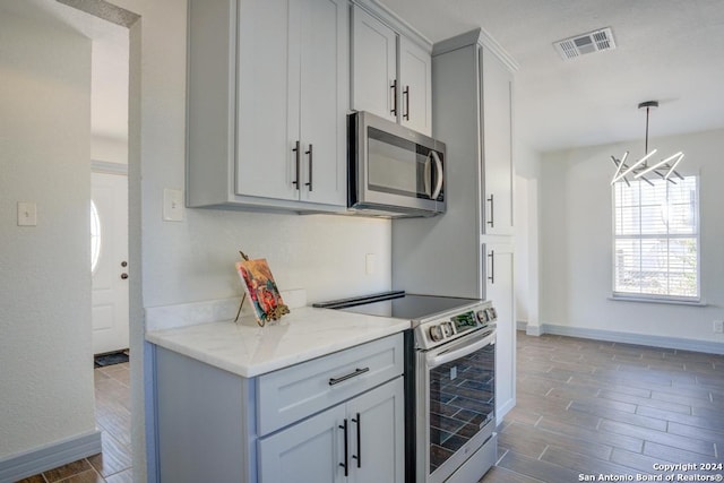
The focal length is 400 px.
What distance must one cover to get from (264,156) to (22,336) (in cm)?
178

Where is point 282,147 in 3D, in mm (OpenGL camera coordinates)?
(-313, 368, -1580)

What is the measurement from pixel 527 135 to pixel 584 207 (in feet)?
4.61

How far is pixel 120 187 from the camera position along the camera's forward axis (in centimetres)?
465

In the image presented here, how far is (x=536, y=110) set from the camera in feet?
12.2

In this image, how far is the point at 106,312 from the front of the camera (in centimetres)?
451

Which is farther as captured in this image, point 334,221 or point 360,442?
point 334,221

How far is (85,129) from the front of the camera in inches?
95.6

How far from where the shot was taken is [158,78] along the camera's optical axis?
158cm

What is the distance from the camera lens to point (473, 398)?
2043 mm

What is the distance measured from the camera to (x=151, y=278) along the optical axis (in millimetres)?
1527

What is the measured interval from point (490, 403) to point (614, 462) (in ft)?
2.65

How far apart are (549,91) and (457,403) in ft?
8.52

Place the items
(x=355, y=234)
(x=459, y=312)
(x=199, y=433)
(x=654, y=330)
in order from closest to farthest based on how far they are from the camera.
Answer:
(x=199, y=433)
(x=459, y=312)
(x=355, y=234)
(x=654, y=330)

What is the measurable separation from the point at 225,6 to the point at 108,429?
2742 millimetres

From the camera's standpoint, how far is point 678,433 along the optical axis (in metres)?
2.60

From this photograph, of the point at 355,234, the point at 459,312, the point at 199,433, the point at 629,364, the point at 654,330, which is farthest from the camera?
the point at 654,330

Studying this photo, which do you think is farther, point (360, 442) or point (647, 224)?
point (647, 224)

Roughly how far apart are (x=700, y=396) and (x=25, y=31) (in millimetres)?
5230

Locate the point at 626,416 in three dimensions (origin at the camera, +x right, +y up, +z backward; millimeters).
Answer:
(1878, -1246, -2863)

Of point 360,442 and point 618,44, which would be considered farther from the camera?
point 618,44

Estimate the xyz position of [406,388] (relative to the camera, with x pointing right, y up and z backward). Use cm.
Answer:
(19, -61, -167)

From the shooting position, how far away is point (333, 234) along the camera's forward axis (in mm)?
2289
